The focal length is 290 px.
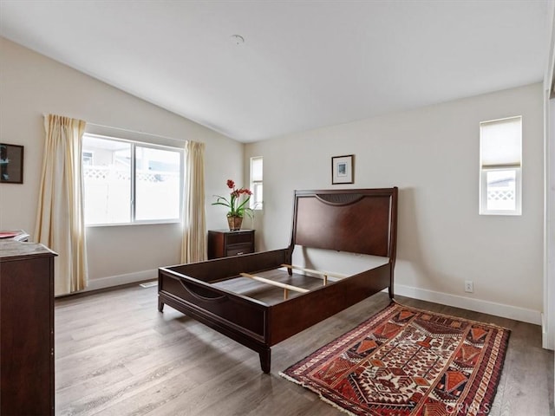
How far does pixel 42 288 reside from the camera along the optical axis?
4.29ft

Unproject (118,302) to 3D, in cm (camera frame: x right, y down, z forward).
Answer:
(-184, 109, 340)

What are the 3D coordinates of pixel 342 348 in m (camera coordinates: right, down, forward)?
(0.51, 1.11, 2.32)

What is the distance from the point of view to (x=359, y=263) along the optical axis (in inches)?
156

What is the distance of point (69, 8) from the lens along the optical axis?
2.60m

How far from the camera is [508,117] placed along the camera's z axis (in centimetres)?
291

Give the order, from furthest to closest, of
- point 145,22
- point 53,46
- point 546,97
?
1. point 53,46
2. point 145,22
3. point 546,97

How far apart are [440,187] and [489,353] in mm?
1731

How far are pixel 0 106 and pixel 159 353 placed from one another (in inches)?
125

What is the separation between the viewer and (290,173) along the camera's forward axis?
4785 mm

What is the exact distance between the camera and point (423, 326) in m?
2.72

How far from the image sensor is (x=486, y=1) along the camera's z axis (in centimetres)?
192

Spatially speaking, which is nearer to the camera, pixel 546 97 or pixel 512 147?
pixel 546 97

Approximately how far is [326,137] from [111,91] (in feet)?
9.94

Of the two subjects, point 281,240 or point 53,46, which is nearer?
point 53,46

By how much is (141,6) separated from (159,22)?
0.59 feet

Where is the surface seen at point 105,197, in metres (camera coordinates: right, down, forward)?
(-2.35, -0.15, 4.02)

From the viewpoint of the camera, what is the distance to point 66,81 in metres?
3.60

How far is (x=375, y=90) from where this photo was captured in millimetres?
3201

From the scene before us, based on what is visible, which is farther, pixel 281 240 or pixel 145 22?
pixel 281 240

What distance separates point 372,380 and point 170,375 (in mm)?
1337

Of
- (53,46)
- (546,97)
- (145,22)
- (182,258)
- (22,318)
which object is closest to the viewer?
(22,318)

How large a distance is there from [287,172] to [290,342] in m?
2.93
